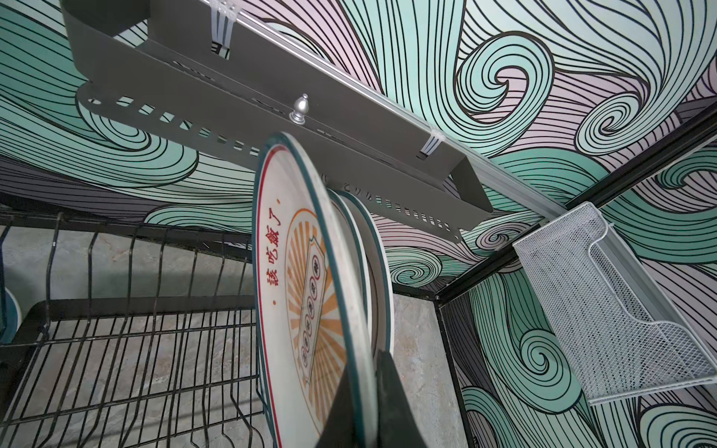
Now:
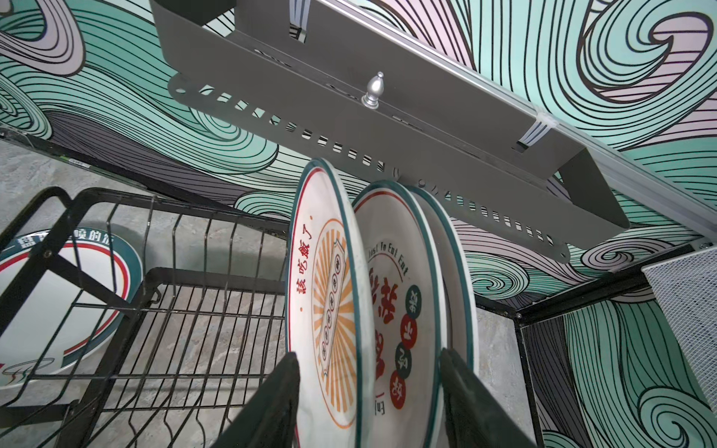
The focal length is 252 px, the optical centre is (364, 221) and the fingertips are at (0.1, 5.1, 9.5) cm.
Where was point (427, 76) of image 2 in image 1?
[345, 98]
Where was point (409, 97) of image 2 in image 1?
[330, 112]
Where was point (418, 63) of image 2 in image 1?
[337, 86]
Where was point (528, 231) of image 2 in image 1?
[431, 222]
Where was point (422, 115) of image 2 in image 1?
[341, 128]
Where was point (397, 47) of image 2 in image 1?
[318, 72]
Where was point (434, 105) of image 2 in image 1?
[353, 121]
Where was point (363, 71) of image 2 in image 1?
[287, 89]
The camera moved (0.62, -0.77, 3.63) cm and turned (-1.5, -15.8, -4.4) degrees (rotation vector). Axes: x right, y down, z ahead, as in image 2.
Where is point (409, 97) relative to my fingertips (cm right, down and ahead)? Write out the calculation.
In image 1: (330, 112)
Lens distortion: small
Corrected for the turn = (330, 112) rotated by (1.5, 15.8, 4.4) degrees = (409, 104)
Shift in y = 104 - 97 = 7 px, too small to triangulate
Estimated depth ≈ 27.7 cm
Right of the camera ≈ 4.9 cm
Down from the camera ≈ -12.7 cm
Offset = (right, down, depth) - fingertips = (4.9, -12.7, 27.7) - (0.1, 5.1, 9.5) = (4.8, -17.8, 18.2) cm
Is that point where the fingertips would close? no
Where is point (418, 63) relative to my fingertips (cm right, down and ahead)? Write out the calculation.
In image 1: (337, 86)
Lens distortion: small
Corrected for the turn = (337, 86) rotated by (1.5, 15.8, 4.4) degrees = (418, 76)
Shift in y = 76 - 63 = 13 px
Pixels from centre = 76 - 221 = -145 px
Depth = (focal length * move down - pixels from centre * move ahead) / shift = (252 * (-0.77) - (-145) * 3.63) / 13 = (-194.04 - (-526.35)) / 13 = 332.31 / 13 = 25.6 cm
Right of the camera ≈ 5.4 cm
Down from the camera ≈ -15.0 cm
Offset = (right, down, depth) - fingertips = (5.4, -15.0, 25.6) - (0.1, 5.1, 9.5) = (5.3, -20.1, 16.1) cm
Is that point where the fingertips would close? no
